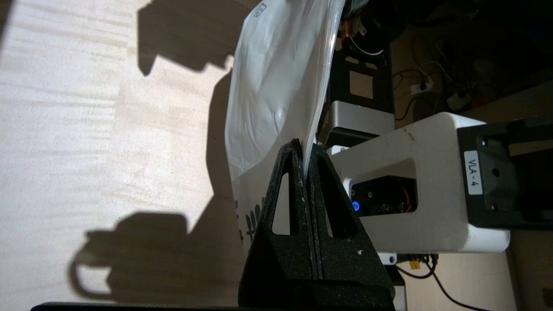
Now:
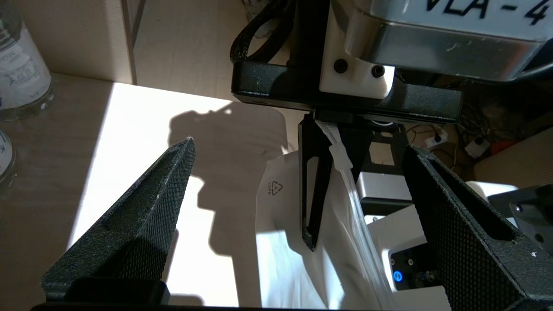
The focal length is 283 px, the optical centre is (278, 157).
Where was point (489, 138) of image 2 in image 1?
[472, 92]
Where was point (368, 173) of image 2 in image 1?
[344, 103]
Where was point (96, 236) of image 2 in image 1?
on the gripper
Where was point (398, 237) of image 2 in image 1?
[360, 168]
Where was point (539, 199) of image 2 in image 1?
[508, 135]
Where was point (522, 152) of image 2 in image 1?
[499, 110]
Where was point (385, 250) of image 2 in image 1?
[347, 180]
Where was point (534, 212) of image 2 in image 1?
[498, 148]
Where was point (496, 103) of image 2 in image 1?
[488, 57]
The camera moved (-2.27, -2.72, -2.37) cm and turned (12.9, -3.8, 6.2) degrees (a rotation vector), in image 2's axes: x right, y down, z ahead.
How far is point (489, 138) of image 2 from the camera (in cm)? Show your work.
Match in image 1: (472, 92)
Lens distortion: small
With the camera's turn undone = (472, 92) rotated by (-12.9, 3.8, -6.2) degrees = (489, 134)
Disparity in y = 134 - 138 = -4 px, too small to triangulate
Depth ~ 175.3 cm
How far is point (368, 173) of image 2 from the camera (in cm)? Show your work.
Match in image 1: (344, 103)
Lens distortion: small
With the camera's turn undone = (344, 103) rotated by (-12.9, 3.8, -6.2) degrees = (360, 159)
Disparity in y = 159 - 173 = -14 px
Pixels from centre = 159 - 157 = 2 px
Depth = (focal length * move down - pixels from centre * move ahead) / disparity = (283 * (-2.72) - 2 * (-2.37)) / (-14) = (-769.76 - (-4.74)) / (-14) = -765.02 / (-14) = 54.6 cm
